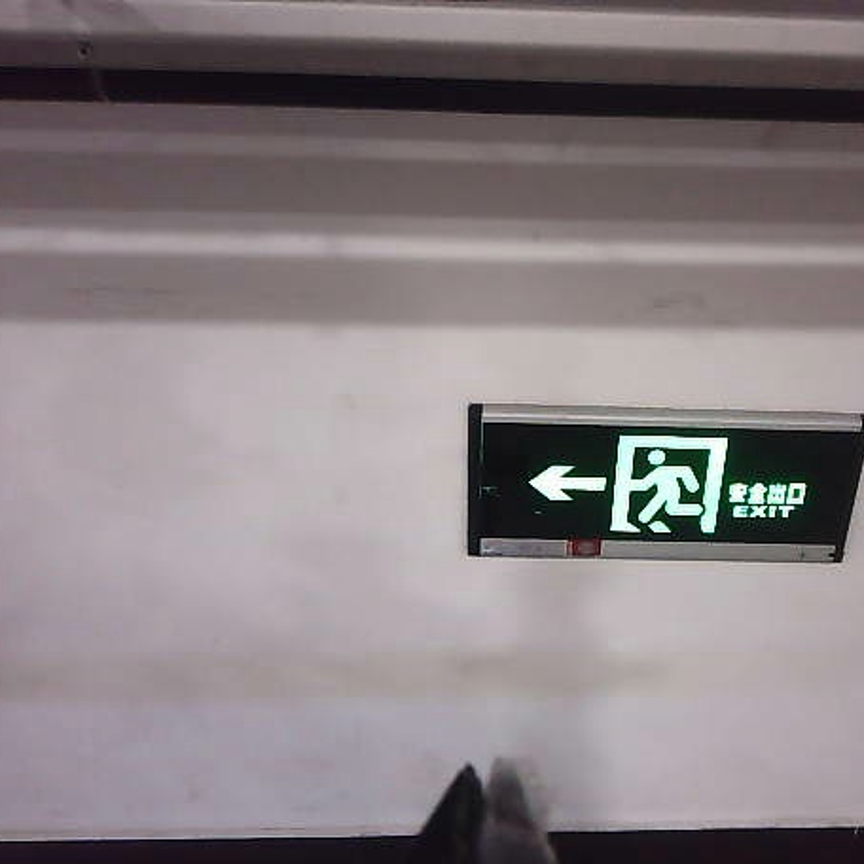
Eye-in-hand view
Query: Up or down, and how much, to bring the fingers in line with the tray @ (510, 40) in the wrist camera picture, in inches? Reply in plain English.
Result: 1.5 in up in the tool frame.
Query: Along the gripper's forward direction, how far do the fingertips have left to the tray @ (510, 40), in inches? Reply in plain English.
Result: Looks like 13.2 in.
